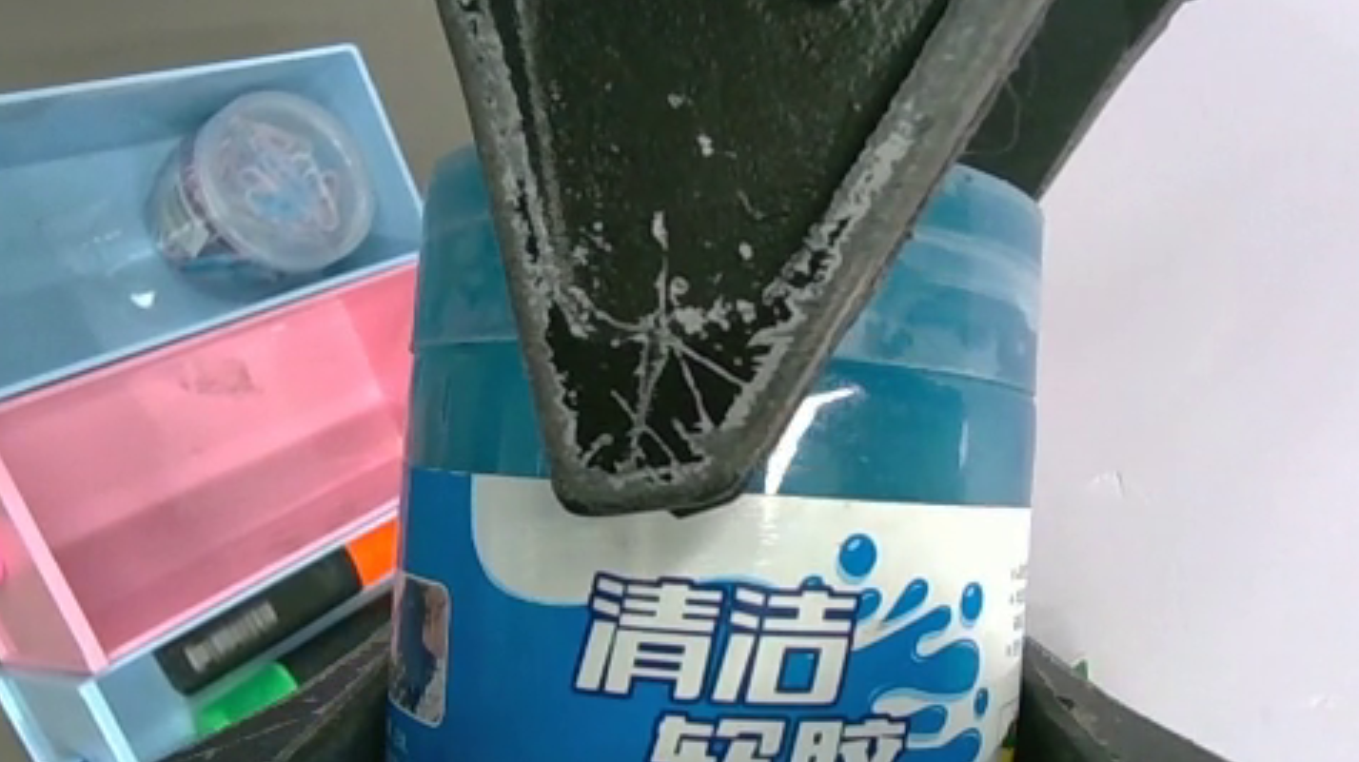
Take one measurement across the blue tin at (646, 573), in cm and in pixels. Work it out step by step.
Real size ≈ 5.7 cm
Opposite edges: (404, 557), (1022, 598)
Size in the image = √((1022 − 404)² + (598 − 557)²) = 619 px
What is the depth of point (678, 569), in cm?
8.9
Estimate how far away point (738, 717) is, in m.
0.089
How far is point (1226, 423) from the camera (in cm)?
55.9
